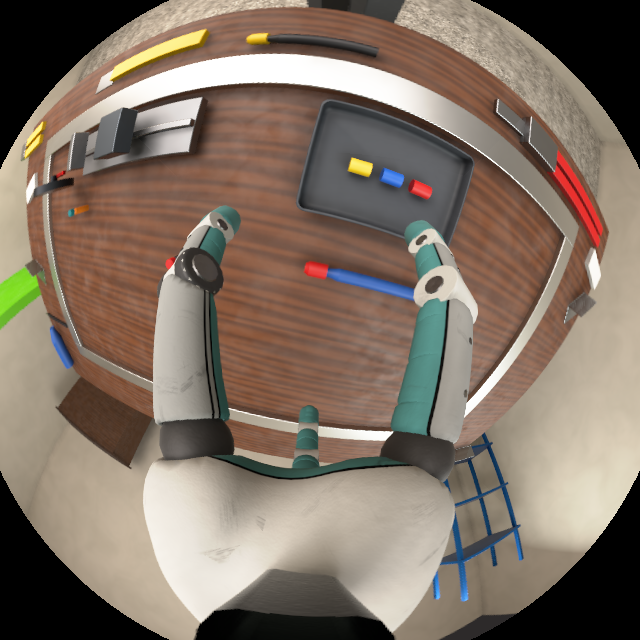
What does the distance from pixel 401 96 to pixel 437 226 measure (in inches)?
6.49

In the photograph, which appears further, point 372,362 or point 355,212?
point 372,362

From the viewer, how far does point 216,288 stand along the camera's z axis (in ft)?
0.200

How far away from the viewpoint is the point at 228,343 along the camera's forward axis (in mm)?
325

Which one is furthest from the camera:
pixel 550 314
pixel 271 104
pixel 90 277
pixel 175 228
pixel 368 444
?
pixel 368 444

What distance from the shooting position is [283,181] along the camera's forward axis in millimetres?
201

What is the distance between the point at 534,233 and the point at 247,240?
1.453 feet

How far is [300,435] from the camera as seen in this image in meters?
0.153

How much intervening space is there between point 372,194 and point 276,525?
25.5 centimetres

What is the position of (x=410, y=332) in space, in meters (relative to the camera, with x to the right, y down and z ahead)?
(0.138, 0.019, 0.306)

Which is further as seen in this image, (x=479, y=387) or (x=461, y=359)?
(x=479, y=387)

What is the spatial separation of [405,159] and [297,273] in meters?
0.191

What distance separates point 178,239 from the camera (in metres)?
0.233

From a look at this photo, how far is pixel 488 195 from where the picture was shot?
0.613 ft

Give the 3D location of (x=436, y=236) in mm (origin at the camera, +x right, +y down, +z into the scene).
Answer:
(49, -35, 76)

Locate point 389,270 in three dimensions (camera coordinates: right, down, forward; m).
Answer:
(0.088, -0.063, 0.256)

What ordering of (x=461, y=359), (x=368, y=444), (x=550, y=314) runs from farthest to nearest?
(x=368, y=444) > (x=550, y=314) > (x=461, y=359)

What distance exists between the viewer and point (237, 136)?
167 mm

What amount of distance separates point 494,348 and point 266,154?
49.6 centimetres

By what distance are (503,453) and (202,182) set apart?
287.3 cm

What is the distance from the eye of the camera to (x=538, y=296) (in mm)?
251

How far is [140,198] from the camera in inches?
7.62

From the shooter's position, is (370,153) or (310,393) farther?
(310,393)
